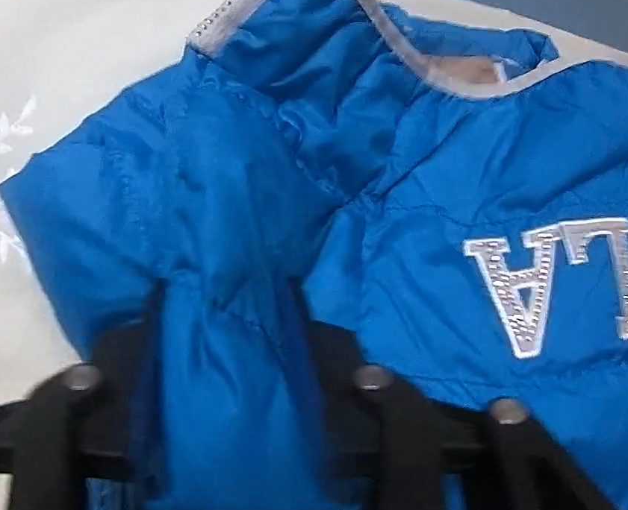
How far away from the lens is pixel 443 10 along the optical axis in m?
0.319

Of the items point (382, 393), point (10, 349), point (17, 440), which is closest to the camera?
point (17, 440)

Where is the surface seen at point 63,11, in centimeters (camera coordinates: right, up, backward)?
(-14.7, 14.6, -21.7)

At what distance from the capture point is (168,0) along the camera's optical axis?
0.791 ft

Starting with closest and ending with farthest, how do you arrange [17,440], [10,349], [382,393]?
[17,440], [382,393], [10,349]

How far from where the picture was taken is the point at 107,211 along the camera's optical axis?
12.7cm

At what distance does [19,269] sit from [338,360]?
15.5cm

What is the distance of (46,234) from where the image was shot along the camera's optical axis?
0.414 feet

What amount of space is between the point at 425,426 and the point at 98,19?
268 millimetres

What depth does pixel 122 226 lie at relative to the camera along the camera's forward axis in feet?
0.413

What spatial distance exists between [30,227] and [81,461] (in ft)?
0.318

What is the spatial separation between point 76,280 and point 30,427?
0.071 meters

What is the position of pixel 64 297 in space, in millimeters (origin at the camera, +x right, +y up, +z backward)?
(-74, -15, -124)

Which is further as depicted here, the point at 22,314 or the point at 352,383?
the point at 22,314

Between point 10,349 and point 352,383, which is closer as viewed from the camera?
point 352,383

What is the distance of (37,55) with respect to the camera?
0.204 m

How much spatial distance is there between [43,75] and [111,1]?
0.070 metres

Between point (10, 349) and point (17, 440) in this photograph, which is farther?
point (10, 349)

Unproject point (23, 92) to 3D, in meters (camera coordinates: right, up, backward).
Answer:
(-0.152, 0.083, -0.195)

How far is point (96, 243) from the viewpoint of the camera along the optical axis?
4.89 inches

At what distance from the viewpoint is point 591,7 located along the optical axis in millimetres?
441

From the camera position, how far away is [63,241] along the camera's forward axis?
12.5 cm

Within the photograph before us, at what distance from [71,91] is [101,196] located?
0.118 m
